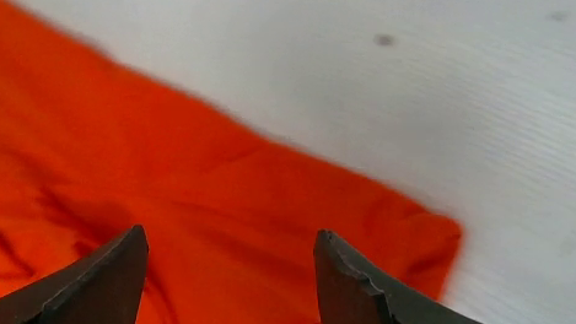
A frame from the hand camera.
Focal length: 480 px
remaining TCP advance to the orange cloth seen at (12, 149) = 0.134 m
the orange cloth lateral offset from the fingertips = left: 0.149 m
